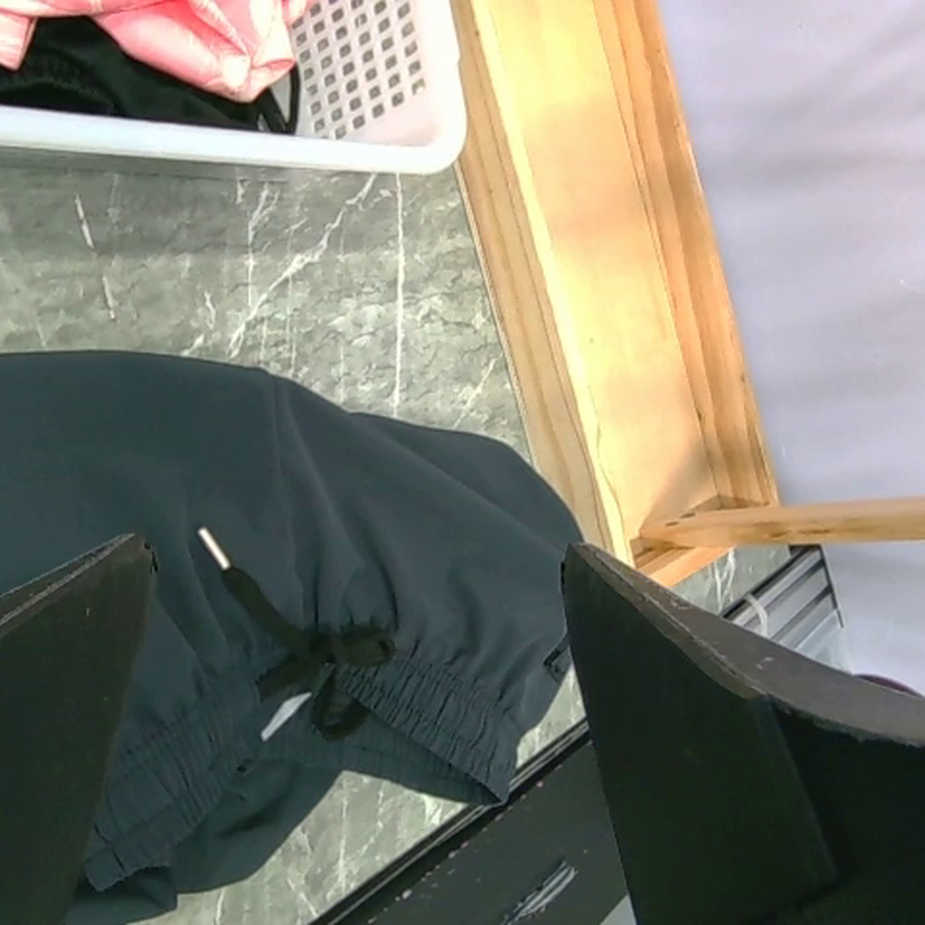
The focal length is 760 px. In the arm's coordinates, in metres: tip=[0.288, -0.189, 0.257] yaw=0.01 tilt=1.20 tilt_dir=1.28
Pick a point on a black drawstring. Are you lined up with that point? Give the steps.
Black drawstring: pixel (365, 646)
Where the gripper would land if it went straight down: (52, 596)
Error right in the picture ≈ 0.130 m
Error up in the picture ≈ -0.020 m
Picture right, in the arm's axes = (cos(yaw), sin(yaw)) = (cos(0.01), sin(0.01)) = (1.000, 0.010)
Picture up, in the arm's axes = (-sin(yaw), cos(yaw)) = (-0.010, 1.000)
Move = error right × picture right + error up × picture up = 0.130 × (1.000, 0.010) + (-0.020) × (-0.010, 1.000) = (0.130, -0.019) m
Goal = tip + move = (0.288, -0.189) + (0.130, -0.019) = (0.418, -0.208) m
Length of the move = √(0.130² + (-0.019)²) = 0.131 m
Lined up (within 0.02 m)? 0.131 ≥ 0.02, so no
